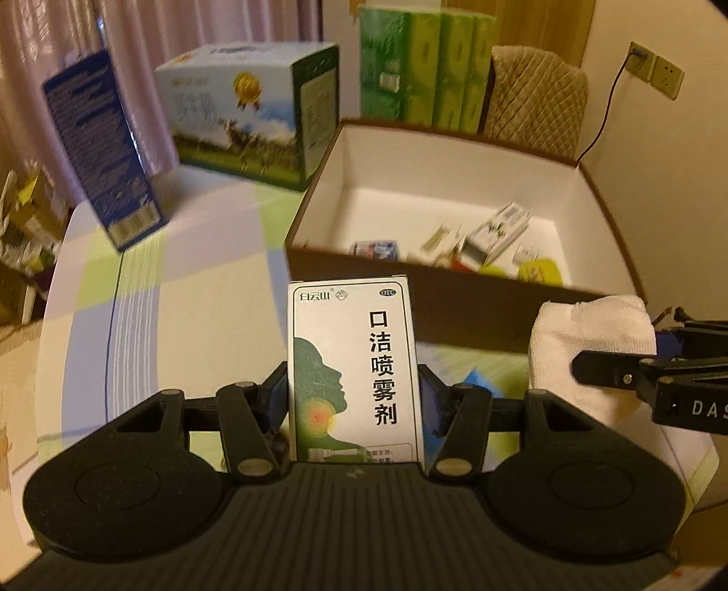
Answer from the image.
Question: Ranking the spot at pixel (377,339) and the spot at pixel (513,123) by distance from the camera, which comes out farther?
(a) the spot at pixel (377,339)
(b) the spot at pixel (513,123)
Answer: b

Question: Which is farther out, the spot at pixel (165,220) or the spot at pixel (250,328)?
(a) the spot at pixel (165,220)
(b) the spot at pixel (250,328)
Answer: a

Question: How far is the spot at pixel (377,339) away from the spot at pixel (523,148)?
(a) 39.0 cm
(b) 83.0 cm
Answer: a

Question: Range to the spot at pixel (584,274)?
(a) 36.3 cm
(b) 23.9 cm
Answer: a

